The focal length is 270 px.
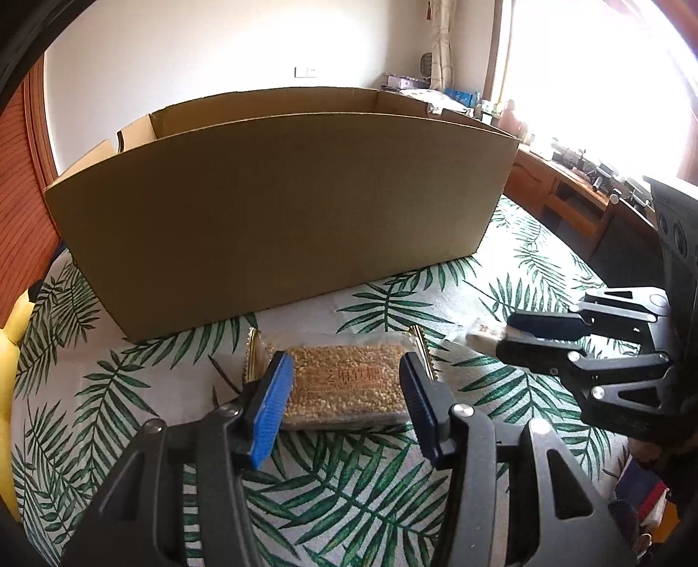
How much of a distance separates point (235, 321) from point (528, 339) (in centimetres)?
18.1

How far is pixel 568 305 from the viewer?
0.205 m

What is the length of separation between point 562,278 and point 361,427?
27.7 centimetres

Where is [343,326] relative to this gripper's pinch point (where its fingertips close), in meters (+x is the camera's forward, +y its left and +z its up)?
(0.043, 0.002, 0.011)

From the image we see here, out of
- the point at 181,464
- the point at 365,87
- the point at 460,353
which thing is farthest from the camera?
the point at 365,87

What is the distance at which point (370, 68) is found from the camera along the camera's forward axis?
1.557 metres

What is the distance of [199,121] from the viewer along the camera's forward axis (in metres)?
0.234

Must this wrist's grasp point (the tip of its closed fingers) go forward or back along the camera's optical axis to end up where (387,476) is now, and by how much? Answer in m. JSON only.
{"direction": "back", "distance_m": 0.022}

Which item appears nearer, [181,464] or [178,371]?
[181,464]

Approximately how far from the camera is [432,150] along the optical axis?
13.2cm

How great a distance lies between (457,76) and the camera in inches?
54.41

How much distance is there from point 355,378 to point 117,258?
13.7 cm

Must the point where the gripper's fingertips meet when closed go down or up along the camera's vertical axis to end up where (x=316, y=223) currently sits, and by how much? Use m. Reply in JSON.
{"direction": "up", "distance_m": 0.070}

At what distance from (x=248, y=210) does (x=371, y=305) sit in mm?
107

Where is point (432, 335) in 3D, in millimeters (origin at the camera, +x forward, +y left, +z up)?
(173, -58, -31)

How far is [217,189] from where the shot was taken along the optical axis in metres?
0.102

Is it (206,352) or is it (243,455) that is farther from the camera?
(206,352)

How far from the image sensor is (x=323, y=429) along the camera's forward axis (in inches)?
4.92

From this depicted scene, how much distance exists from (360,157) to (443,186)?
0.067m

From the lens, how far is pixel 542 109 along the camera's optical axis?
106.7 cm

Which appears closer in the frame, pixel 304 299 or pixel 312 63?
pixel 304 299

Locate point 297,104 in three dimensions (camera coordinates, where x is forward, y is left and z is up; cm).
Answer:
(27.0, 6.1, 22.9)

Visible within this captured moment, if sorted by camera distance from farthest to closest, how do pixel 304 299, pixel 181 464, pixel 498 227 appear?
1. pixel 498 227
2. pixel 304 299
3. pixel 181 464

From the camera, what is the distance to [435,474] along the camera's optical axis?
0.109 metres

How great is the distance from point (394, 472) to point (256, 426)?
0.082 m

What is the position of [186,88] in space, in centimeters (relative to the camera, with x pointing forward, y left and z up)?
(112.9, 103.3, 130.0)

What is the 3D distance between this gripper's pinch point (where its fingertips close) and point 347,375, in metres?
0.008
